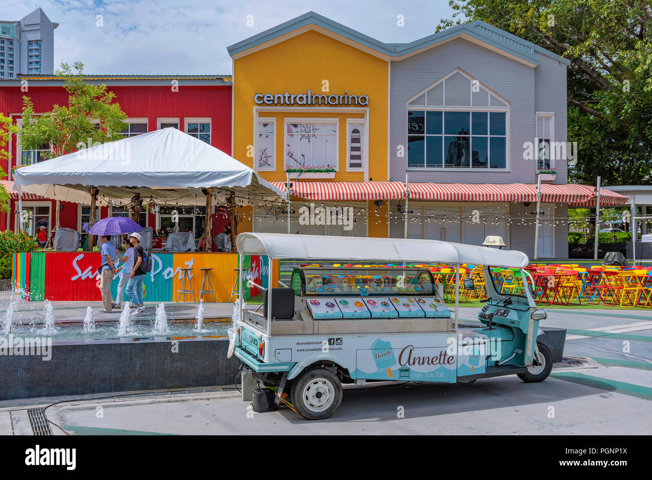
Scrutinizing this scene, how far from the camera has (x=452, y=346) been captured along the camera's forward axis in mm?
6660

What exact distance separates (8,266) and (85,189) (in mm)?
3687

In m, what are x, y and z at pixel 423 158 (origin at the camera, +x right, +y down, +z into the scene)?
(4.25, -3.58, 23.97)

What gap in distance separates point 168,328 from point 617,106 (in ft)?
91.6

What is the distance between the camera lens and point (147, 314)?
38.1 feet

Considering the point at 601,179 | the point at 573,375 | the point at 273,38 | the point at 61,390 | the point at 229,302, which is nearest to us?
the point at 61,390

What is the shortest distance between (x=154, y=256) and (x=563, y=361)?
997 centimetres

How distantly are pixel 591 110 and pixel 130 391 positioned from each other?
31.2m

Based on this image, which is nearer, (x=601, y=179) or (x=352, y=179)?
(x=352, y=179)

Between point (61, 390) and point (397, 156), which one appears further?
point (397, 156)

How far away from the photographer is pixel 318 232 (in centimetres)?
2444

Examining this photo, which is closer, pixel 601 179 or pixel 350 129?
pixel 350 129

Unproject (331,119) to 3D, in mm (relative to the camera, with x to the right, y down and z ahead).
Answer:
(226, -5196, 23500)

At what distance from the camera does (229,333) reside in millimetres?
7145

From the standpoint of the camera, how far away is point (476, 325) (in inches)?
325

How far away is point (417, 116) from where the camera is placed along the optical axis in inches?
944

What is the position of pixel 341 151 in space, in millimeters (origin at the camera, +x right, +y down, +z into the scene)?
(679, -3816, 23500)

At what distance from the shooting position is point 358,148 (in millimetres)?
23625

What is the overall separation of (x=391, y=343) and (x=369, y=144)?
1785cm

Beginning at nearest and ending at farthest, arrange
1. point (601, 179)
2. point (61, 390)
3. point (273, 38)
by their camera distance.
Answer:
point (61, 390) < point (273, 38) < point (601, 179)

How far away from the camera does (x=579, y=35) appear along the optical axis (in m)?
30.2

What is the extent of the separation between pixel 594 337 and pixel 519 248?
1373 centimetres

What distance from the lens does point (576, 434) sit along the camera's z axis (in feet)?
18.6
